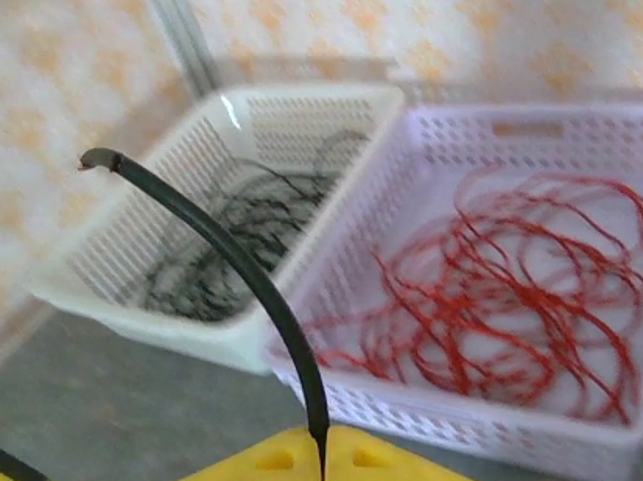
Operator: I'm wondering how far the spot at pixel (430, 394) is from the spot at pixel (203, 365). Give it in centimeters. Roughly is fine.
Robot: About 25 centimetres
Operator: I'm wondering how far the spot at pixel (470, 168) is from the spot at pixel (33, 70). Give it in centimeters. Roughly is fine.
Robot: About 51 centimetres
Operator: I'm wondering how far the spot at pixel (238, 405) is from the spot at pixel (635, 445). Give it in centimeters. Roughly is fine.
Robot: About 31 centimetres
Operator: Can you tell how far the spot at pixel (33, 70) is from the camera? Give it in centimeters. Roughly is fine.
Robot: About 70 centimetres
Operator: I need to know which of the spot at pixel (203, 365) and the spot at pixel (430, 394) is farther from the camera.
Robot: The spot at pixel (203, 365)
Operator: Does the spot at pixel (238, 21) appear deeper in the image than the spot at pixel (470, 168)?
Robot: Yes
